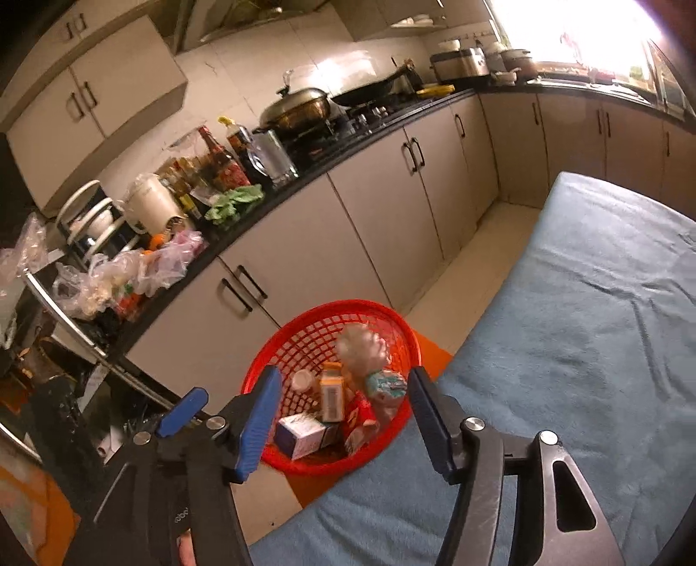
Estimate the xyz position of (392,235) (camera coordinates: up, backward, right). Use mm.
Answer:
(240, -967, 185)

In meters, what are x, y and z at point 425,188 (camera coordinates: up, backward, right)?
(0.456, -0.990, 0.336)

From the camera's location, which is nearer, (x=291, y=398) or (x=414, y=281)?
(x=291, y=398)

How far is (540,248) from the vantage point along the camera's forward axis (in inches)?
9.50

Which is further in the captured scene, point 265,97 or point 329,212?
point 265,97

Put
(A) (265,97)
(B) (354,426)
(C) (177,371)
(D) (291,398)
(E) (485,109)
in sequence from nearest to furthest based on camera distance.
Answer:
1. (B) (354,426)
2. (D) (291,398)
3. (C) (177,371)
4. (A) (265,97)
5. (E) (485,109)

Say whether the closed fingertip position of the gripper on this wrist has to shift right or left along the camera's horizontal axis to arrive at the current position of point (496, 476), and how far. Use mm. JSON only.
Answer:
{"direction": "right", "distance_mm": 40}

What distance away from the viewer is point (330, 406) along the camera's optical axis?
10.58 inches

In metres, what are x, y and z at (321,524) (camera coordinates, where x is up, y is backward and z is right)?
(-0.176, -0.154, -0.017)

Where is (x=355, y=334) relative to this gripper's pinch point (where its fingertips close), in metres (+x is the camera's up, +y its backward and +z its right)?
(-0.004, -0.189, 0.013)

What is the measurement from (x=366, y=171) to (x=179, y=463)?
2.902 ft

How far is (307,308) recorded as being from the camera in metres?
0.850

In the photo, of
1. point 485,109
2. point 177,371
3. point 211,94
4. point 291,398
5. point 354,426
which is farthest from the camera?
point 485,109

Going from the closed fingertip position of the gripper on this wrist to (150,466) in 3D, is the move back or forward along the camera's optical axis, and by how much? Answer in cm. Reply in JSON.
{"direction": "back", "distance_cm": 7.6}

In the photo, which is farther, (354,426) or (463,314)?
(463,314)

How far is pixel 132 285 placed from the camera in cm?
59.0

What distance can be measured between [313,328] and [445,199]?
3.396 feet

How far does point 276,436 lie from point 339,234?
67.5 centimetres

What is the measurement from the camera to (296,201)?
0.697 metres

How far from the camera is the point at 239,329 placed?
2.390ft

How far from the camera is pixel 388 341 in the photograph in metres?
0.299

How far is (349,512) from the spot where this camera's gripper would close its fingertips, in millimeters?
128

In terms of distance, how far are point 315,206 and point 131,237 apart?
740mm

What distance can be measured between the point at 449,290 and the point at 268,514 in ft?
4.133

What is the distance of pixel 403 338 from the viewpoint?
10.29 inches

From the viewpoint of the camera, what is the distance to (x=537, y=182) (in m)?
1.137

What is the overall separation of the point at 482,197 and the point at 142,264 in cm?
159.5
